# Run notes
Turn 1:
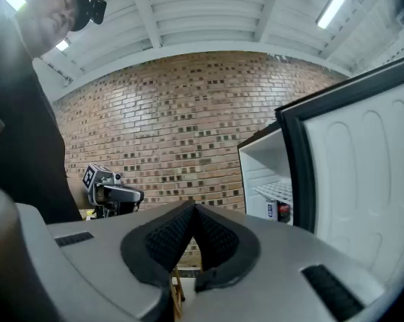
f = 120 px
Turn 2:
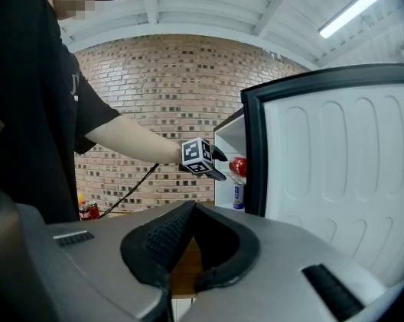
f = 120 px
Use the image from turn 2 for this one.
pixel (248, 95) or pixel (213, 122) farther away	pixel (213, 122)
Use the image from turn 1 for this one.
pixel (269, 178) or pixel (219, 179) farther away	pixel (219, 179)
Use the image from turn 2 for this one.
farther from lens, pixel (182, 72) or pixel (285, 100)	pixel (182, 72)
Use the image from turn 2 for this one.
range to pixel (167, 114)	940 mm
